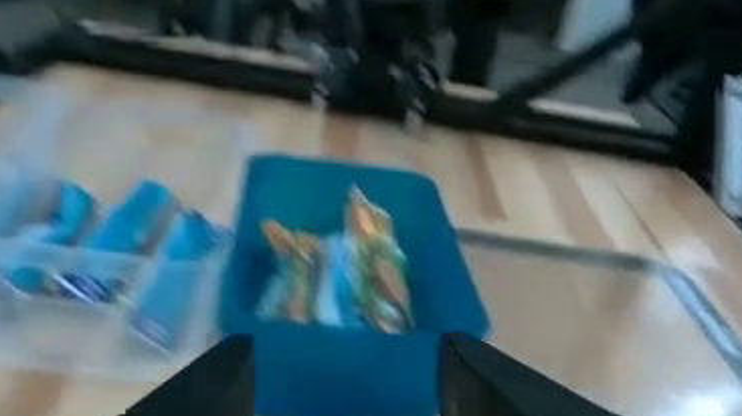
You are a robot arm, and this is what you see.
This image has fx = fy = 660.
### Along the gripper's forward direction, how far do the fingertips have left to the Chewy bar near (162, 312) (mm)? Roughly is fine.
229

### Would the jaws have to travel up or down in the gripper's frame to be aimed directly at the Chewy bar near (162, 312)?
down

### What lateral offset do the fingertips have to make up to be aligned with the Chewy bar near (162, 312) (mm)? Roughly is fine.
82 left

